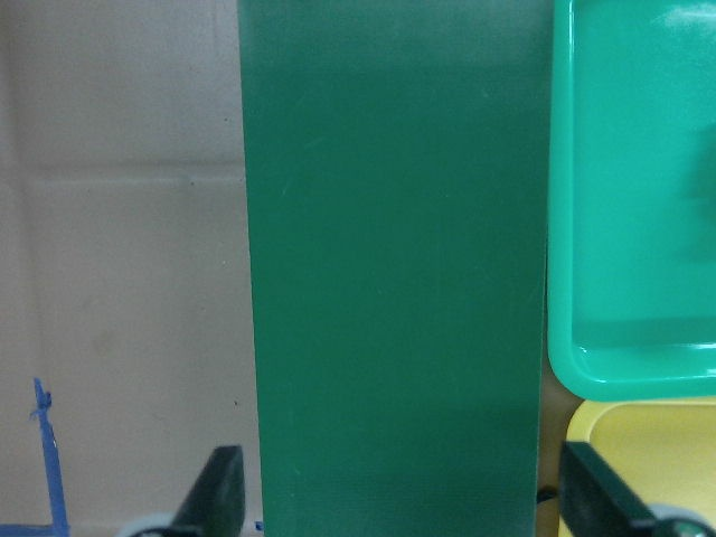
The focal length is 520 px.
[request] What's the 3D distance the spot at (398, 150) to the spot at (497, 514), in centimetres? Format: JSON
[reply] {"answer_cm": 20.2}
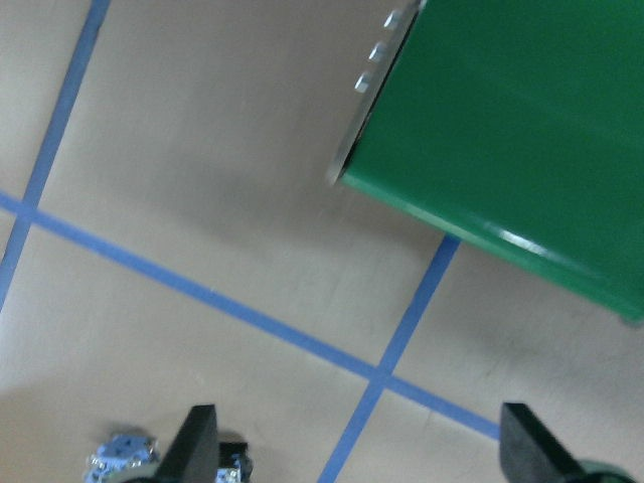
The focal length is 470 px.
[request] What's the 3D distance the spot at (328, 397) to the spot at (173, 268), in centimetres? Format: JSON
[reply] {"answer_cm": 12.5}
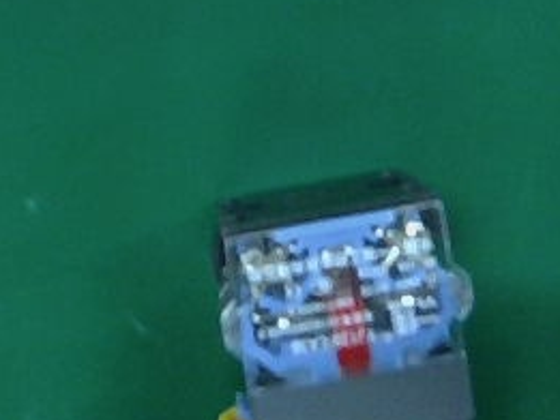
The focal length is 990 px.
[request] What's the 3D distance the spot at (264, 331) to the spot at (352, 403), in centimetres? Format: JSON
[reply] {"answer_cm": 1.6}
